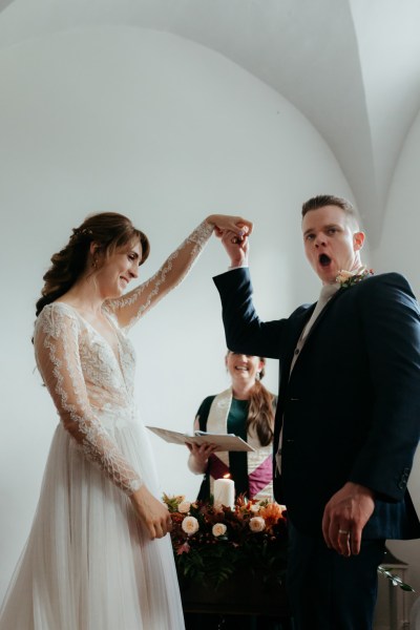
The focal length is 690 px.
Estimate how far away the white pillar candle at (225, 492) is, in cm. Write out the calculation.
Edges: (224, 478), (224, 507)
Real span ~ 12.1 cm
Span in the image = 507 - 478 = 29 px
Depth = focal length * real span / span in the image = 690 * 12.1 / 29 = 287.9 cm
